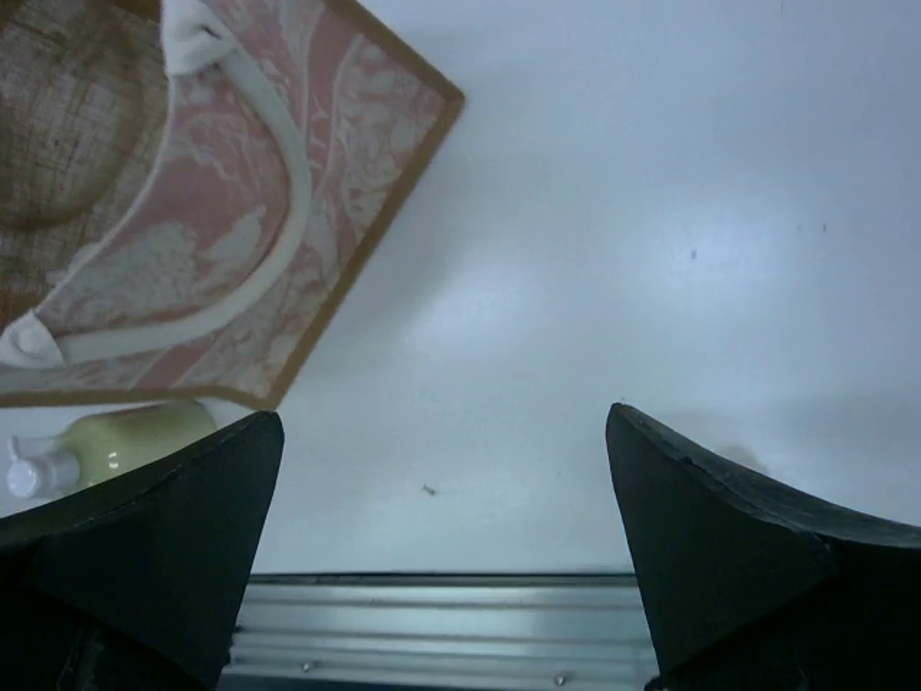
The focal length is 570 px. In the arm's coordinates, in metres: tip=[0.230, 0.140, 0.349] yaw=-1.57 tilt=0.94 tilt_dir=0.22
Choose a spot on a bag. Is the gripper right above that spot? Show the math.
Bag: pixel (193, 216)
Where the gripper would land: (576, 386)
Offset right in the picture ~ -0.176 m
Offset up in the picture ~ 0.097 m
Picture right, in the arm's axes = (cos(yaw), sin(yaw)) = (cos(-1.57), sin(-1.57)) = (0.001, -1.000)
Picture up, in the arm's axes = (-sin(yaw), cos(yaw)) = (1.000, 0.001)
Move = offset right * picture right + offset up * picture up = -0.176 * (0.001, -1.000) + 0.097 * (1.000, 0.001) = (0.097, 0.176) m
New position = tip + move = (0.230, 0.140) + (0.097, 0.176) = (0.327, 0.316) m
Distance to move = sqrt(0.097**2 + 0.176**2) = 0.201 m
Lined up (within 0.02 m)? 0.201 >= 0.02, so no
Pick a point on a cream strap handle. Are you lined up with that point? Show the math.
Cream strap handle: pixel (199, 42)
Where the gripper would land: (576, 386)
Offset right in the picture ~ -0.138 m
Offset up in the picture ~ 0.164 m
Picture right, in the arm's axes = (cos(yaw), sin(yaw)) = (cos(-1.57), sin(-1.57)) = (0.001, -1.000)
Picture up, in the arm's axes = (-sin(yaw), cos(yaw)) = (1.000, 0.001)
Move = offset right * picture right + offset up * picture up = -0.138 * (0.001, -1.000) + 0.164 * (1.000, 0.001) = (0.164, 0.138) m
New position = tip + move = (0.230, 0.140) + (0.164, 0.138) = (0.394, 0.278) m
Distance to move = sqrt(0.164**2 + 0.138**2) = 0.214 m
Lined up (within 0.02 m)? 0.214 >= 0.02, so no
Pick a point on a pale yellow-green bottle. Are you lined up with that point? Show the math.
Pale yellow-green bottle: pixel (110, 445)
Where the gripper would land: (576, 386)
Offset right in the picture ~ -0.353 m
Offset up in the picture ~ -0.043 m
Picture right, in the arm's axes = (cos(yaw), sin(yaw)) = (cos(-1.57), sin(-1.57)) = (0.001, -1.000)
Picture up, in the arm's axes = (-sin(yaw), cos(yaw)) = (1.000, 0.001)
Move = offset right * picture right + offset up * picture up = -0.353 * (0.001, -1.000) + (-0.043) * (1.000, 0.001) = (-0.043, 0.353) m
New position = tip + move = (0.230, 0.140) + (-0.043, 0.353) = (0.187, 0.493) m
Distance to move = sqrt((-0.043)**2 + 0.353**2) = 0.356 m
Lined up (within 0.02 m)? 0.356 >= 0.02, so no
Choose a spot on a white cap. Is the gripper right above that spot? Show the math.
White cap: pixel (46, 475)
Where the gripper would land: (576, 386)
Offset right in the picture ~ -0.361 m
Offset up in the picture ~ -0.059 m
Picture right, in the arm's axes = (cos(yaw), sin(yaw)) = (cos(-1.57), sin(-1.57)) = (0.001, -1.000)
Picture up, in the arm's axes = (-sin(yaw), cos(yaw)) = (1.000, 0.001)
Move = offset right * picture right + offset up * picture up = -0.361 * (0.001, -1.000) + (-0.059) * (1.000, 0.001) = (-0.059, 0.361) m
New position = tip + move = (0.230, 0.140) + (-0.059, 0.361) = (0.171, 0.501) m
Distance to move = sqrt((-0.059)**2 + 0.361**2) = 0.366 m
Lined up (within 0.02 m)? 0.366 >= 0.02, so no
